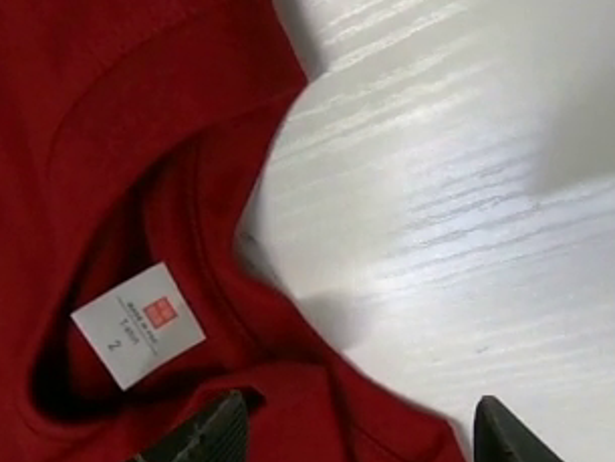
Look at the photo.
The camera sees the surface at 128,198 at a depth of nineteen centimetres.
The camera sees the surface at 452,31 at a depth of sixteen centimetres.
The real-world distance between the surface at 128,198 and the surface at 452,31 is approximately eight centimetres.
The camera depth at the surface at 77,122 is eighteen centimetres.
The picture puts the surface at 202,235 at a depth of twenty centimetres.
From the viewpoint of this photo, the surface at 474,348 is twenty centimetres away.
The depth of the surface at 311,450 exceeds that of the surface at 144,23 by six centimetres.
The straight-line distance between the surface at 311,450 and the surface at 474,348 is six centimetres.
